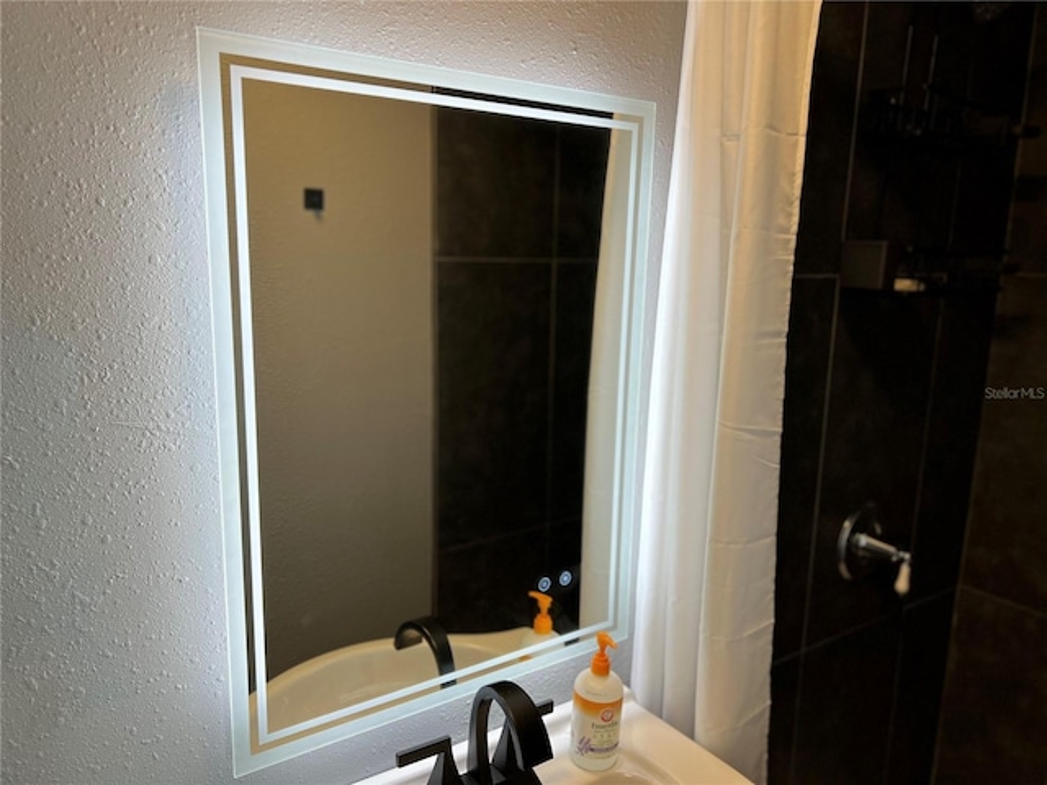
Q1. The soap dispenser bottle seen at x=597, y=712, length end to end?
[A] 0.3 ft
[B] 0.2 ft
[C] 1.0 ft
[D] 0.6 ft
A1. D

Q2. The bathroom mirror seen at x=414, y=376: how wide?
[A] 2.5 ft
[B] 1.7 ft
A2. B

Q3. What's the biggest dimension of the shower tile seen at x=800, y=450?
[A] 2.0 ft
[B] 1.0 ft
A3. A

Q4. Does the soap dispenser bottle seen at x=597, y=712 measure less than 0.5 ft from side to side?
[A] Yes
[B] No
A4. A

